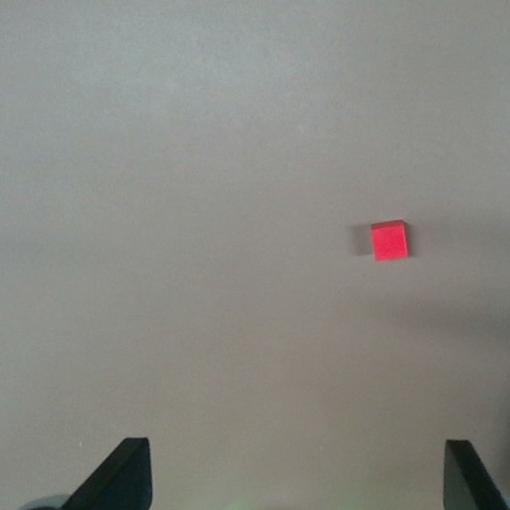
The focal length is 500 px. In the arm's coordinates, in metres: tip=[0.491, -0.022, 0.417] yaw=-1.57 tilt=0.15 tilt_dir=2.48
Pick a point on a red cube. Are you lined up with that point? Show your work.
Red cube: at (390, 245)
Where the gripper would land: (354, 263)
Gap right in the image ~ 0.040 m
Gap up in the image ~ 0.022 m
Image right, in the arm's axes = (cos(yaw), sin(yaw)) = (cos(-1.57), sin(-1.57)) = (0.001, -1.000)
Image up, in the arm's axes = (-sin(yaw), cos(yaw)) = (1.000, 0.001)
Move = gap right * image right + gap up * image up = 0.040 * (0.001, -1.000) + 0.022 * (1.000, 0.001) = (0.022, -0.040) m
Target = tip + move = (0.491, -0.022) + (0.022, -0.040) = (0.513, -0.062) m
Length of the move = sqrt(0.022**2 + (-0.040)**2) = 0.046 m
Lined up (within 0.02 m)? 0.046 >= 0.02, so no
